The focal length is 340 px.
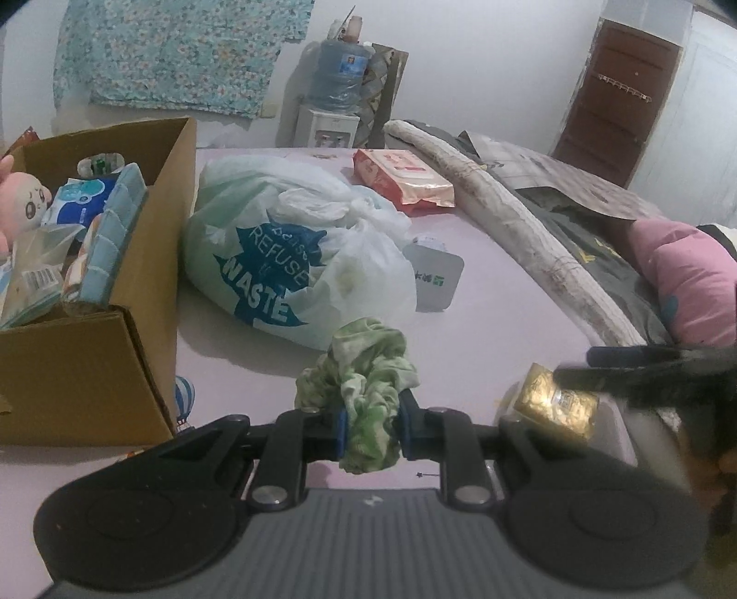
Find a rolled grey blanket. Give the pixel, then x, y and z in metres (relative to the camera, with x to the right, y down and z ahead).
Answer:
(506, 221), at (0.195, -0.128, 0.453)

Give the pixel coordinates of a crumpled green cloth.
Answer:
[363,372]

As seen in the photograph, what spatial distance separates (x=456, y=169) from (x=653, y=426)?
1.557ft

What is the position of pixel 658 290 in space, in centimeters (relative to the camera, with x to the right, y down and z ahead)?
(50.9, -3.7, 44.6)

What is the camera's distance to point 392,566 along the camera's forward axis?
42 mm

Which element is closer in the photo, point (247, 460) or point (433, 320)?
point (247, 460)

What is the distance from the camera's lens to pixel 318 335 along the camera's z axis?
0.243m

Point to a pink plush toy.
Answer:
(20, 197)

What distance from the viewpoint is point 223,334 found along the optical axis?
0.860ft

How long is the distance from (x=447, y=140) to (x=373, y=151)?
20.5 cm

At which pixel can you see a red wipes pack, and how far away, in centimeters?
[400,178], 48.4 centimeters

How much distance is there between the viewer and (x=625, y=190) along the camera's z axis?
2.803ft

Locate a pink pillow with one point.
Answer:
(687, 276)

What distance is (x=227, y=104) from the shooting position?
1382 millimetres

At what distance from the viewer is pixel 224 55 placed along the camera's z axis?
3.908ft

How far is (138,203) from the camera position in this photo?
245 millimetres

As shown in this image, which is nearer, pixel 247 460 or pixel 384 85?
pixel 247 460

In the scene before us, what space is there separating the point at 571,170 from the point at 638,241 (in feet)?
1.159

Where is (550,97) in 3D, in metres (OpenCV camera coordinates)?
(1.383, -1.642, 2.000)

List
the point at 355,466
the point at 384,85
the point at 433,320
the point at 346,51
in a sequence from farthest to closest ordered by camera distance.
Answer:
the point at 384,85 > the point at 346,51 > the point at 433,320 > the point at 355,466

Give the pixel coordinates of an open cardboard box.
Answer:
(87, 368)

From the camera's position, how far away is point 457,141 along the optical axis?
2.404 ft

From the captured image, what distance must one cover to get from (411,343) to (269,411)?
138mm
